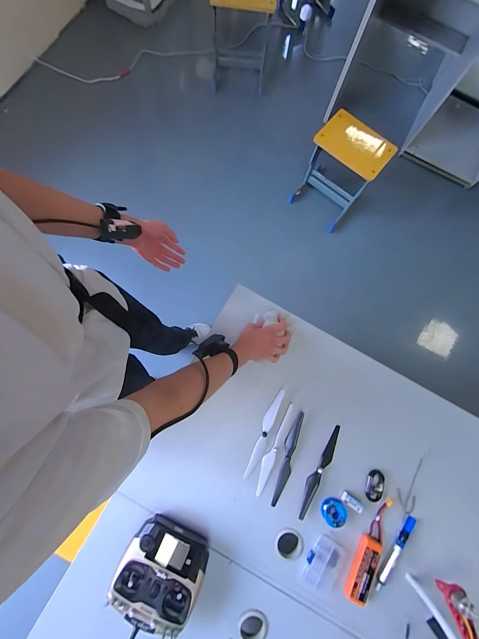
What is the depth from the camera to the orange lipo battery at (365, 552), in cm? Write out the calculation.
Edge pixels: (386, 498), (352, 602)
Physical size parallel to the image plane ≈ 26.3 cm
Size in the image = √((386 - 352)² + (602 - 498)²) = 109 px
Focal length ≈ 270 px
Distance = focal length · physical size / size in the image = 270 · 26.3 / 109 = 65.1 cm
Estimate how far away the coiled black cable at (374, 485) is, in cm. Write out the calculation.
Edge pixels: (377, 469), (372, 502)
Physical size parallel to the image plane ≈ 8.6 cm
Size in the image = √((377 - 372)² + (502 - 469)²) = 33 px
Distance = focal length · physical size / size in the image = 270 · 8.6 / 33 = 70.4 cm
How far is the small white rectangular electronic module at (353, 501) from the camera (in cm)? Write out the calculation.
Edge pixels: (341, 494), (362, 510)
Physical size parallel to the image plane ≈ 6.7 cm
Size in the image = √((362 - 341)² + (510 - 494)²) = 26 px
Distance = focal length · physical size / size in the image = 270 · 6.7 / 26 = 69.6 cm
